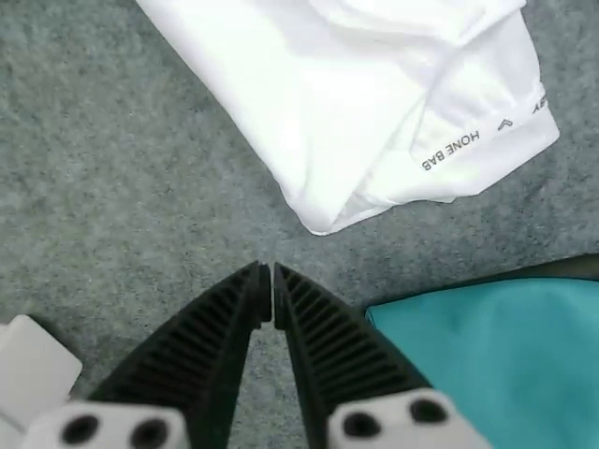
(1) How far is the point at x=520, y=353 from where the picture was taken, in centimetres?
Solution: 20.5 centimetres
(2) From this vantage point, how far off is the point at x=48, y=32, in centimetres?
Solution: 16.5 centimetres
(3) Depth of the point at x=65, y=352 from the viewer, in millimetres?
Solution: 206 millimetres
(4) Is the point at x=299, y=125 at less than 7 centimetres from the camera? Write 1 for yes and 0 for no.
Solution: 0
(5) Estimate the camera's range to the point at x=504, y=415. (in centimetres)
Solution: 21.9 centimetres
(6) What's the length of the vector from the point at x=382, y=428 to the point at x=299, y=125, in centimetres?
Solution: 11.0 centimetres
